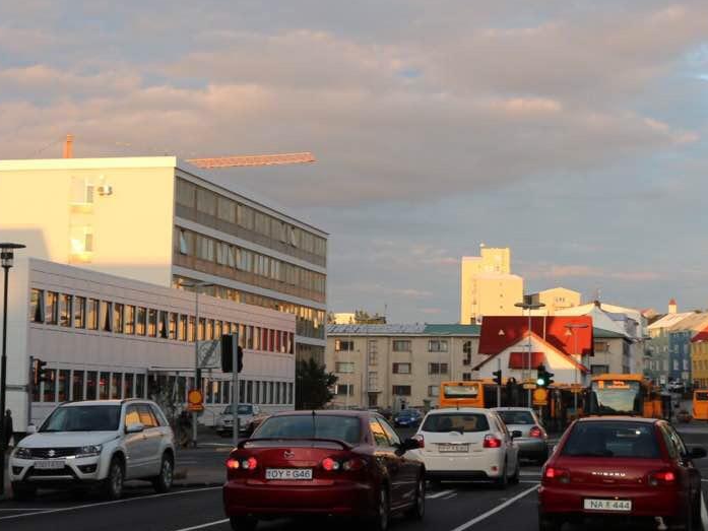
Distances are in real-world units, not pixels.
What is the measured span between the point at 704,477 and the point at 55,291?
37.0 m

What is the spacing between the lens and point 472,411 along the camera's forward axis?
3041 cm

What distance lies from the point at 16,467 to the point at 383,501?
9689 millimetres

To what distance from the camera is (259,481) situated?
1823 cm

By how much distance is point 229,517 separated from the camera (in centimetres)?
1954

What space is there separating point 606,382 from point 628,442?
4776 cm

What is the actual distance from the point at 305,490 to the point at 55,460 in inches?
364

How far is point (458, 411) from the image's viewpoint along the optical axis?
30.4 m

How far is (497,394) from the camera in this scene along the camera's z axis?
6720cm

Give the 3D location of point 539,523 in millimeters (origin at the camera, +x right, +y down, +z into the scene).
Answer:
(2354, 3270, 19343)

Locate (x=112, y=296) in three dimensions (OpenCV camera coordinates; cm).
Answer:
(-1189, 155, 7391)

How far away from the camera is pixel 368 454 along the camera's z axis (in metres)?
18.7

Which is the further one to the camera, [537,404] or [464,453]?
[537,404]

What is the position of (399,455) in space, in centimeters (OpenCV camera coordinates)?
(61, 254, 2028)

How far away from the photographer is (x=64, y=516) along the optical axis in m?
22.6

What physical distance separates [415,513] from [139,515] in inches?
172

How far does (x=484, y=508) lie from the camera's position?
2422 centimetres

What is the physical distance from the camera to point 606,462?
719 inches

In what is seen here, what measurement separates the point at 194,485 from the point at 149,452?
3068mm
